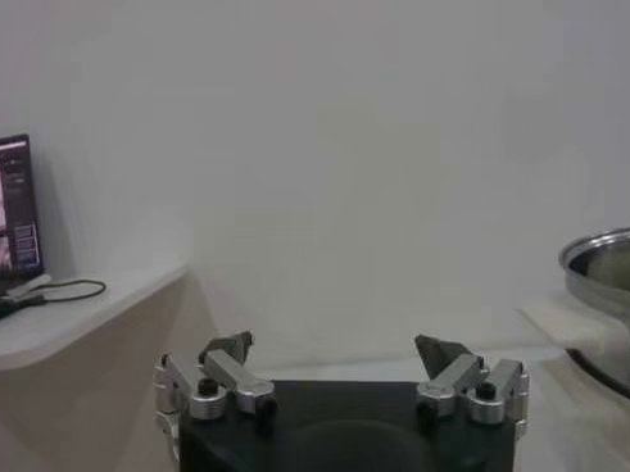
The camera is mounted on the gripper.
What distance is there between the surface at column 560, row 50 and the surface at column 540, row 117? Approximately 9.3 centimetres
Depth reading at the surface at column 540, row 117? Approximately 60.9 centimetres
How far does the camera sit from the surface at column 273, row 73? Approximately 66.5 centimetres
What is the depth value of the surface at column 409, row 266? Approximately 67.9 centimetres
